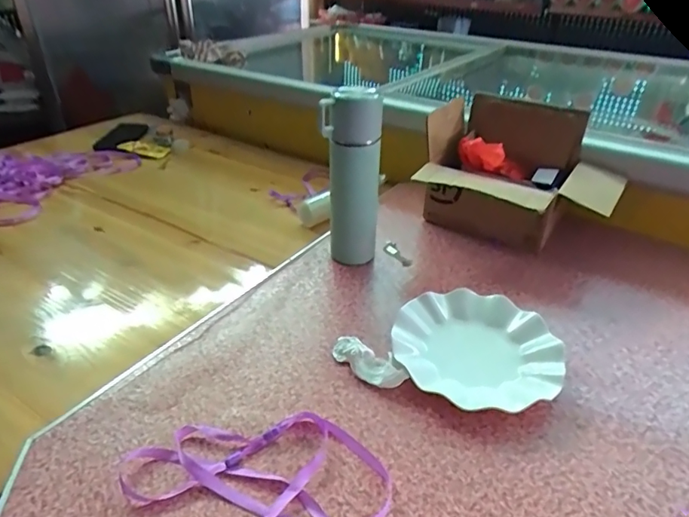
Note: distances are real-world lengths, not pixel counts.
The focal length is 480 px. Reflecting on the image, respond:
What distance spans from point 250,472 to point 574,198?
1.762ft

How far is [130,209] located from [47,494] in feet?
2.05

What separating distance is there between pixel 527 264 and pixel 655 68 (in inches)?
51.90

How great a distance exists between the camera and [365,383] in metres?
0.51

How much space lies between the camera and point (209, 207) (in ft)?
3.29

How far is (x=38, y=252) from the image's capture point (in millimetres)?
775

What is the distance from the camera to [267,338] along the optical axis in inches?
22.76

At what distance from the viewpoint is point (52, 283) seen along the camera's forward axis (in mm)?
723

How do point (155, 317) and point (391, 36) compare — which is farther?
point (391, 36)

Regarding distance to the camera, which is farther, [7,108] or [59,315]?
[7,108]

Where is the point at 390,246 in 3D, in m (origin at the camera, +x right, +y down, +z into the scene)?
(0.070, -0.018, 0.731)

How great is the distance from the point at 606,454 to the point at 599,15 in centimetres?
167.5

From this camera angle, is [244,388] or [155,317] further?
[155,317]

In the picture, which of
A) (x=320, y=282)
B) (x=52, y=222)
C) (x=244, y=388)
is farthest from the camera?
(x=52, y=222)

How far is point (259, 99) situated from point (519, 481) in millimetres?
1029

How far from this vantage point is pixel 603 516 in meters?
0.40

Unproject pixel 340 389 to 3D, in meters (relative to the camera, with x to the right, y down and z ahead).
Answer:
(-0.004, 0.139, 0.512)

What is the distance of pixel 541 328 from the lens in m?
0.56

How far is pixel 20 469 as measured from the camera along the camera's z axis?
43.1 cm

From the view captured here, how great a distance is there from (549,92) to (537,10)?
0.31 meters

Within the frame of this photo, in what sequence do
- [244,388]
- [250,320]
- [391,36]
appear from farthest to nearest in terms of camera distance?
[391,36] > [250,320] > [244,388]

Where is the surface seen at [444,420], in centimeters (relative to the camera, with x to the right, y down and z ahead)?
(10.0, 16.1, 48.1)

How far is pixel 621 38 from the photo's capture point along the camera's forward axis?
1.64 metres
